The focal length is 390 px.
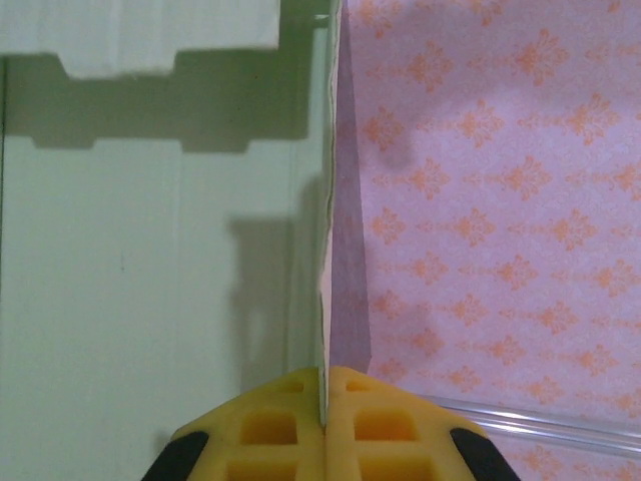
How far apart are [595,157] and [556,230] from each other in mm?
103

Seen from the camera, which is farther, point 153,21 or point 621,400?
point 621,400

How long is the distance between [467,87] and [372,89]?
11.8 cm

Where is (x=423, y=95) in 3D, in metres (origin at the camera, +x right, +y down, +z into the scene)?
(0.126, -0.181, 0.499)

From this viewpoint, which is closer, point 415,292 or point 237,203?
point 237,203

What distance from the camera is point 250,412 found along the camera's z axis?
0.233ft

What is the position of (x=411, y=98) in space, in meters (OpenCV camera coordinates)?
(0.112, -0.179, 0.504)

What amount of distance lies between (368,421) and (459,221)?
0.521 m

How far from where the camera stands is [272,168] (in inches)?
4.82

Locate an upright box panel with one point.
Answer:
(151, 252)

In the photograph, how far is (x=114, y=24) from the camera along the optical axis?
0.351 feet

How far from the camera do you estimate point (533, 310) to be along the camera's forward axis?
1.908 ft

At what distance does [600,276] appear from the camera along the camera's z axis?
531 mm

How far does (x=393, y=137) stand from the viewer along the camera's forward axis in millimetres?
532

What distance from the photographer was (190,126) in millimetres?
124

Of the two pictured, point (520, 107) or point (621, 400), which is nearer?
point (520, 107)

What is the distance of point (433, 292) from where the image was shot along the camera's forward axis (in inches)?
24.31

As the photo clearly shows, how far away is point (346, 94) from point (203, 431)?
18.47 inches
